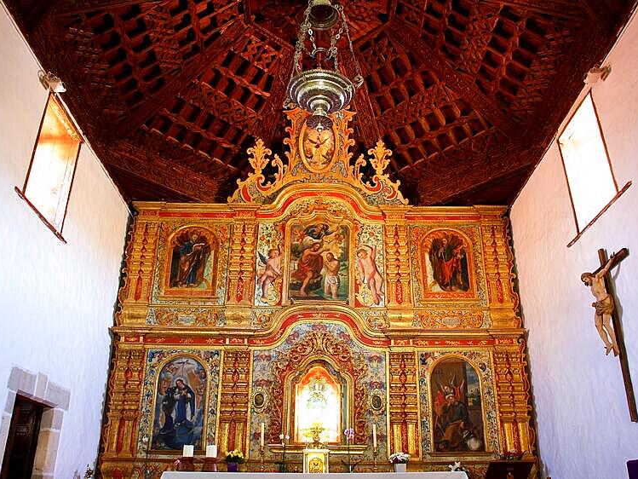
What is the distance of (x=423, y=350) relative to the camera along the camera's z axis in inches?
441

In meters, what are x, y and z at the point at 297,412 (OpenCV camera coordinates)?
(-0.37, 3.05, 10.79)

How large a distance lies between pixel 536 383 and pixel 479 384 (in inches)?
37.6

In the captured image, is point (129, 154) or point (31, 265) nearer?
point (31, 265)

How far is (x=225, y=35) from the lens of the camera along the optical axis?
418 inches

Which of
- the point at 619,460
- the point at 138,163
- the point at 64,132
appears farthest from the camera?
the point at 138,163

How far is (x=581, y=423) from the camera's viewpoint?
8.80m

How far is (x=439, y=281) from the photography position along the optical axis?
11832 mm

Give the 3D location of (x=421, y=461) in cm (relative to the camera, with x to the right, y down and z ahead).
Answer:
(172, 373, 1027)

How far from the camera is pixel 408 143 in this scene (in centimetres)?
1245

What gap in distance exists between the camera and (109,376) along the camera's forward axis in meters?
11.0

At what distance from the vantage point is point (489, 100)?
35.8ft

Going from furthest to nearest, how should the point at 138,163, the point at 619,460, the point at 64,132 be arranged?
the point at 138,163 → the point at 64,132 → the point at 619,460

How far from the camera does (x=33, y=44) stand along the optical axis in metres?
8.30

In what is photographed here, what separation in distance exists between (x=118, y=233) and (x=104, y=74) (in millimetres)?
3228

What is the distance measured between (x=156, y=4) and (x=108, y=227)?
412cm

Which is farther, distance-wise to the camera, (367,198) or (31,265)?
(367,198)

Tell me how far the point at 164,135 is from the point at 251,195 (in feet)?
6.74

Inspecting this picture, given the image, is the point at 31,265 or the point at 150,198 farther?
the point at 150,198

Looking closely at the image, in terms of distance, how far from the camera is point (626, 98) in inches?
300

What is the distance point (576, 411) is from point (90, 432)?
7.71 m

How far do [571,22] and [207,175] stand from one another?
7.38 m

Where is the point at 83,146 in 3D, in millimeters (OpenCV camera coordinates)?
(-3890, -1543, 10188)
